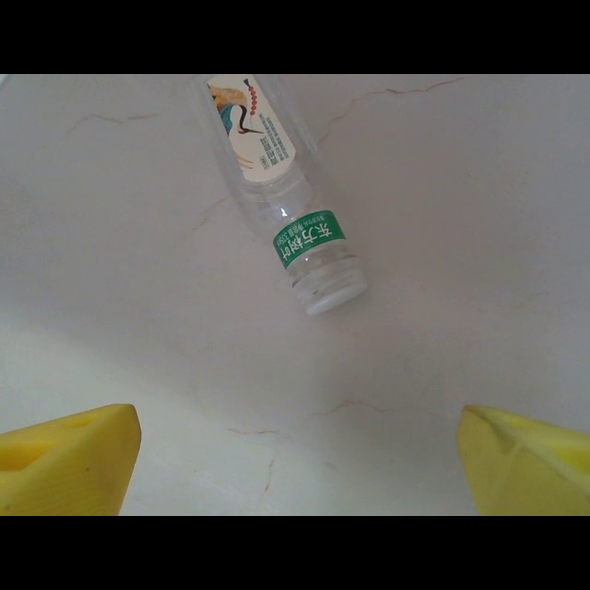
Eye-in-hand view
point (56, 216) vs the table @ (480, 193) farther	Point (56, 216).
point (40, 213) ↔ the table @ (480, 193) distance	34.6 centimeters.
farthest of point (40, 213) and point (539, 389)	Point (40, 213).
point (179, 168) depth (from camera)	28.1 centimeters.
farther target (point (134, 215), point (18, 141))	Point (18, 141).
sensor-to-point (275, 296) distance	24.7 centimeters.
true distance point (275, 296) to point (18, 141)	29.2 centimeters.
